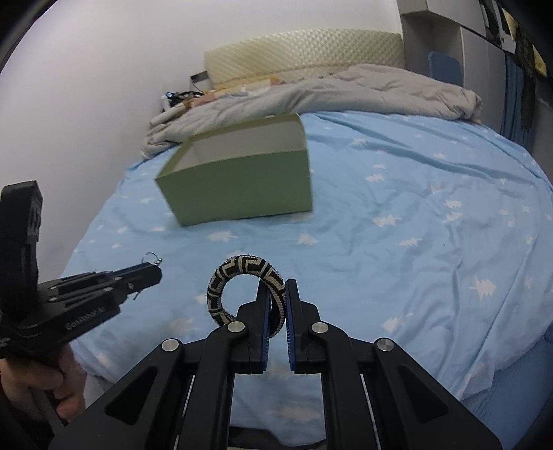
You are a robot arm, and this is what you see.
depth reading for pixel (264, 324) (cm):
8
depth at pixel (382, 268) (cm):
23
direct distance pixel (327, 243)–pixel (382, 268) (cm):
8
dist pixel (264, 324) to pixel (337, 168) (cm):
39
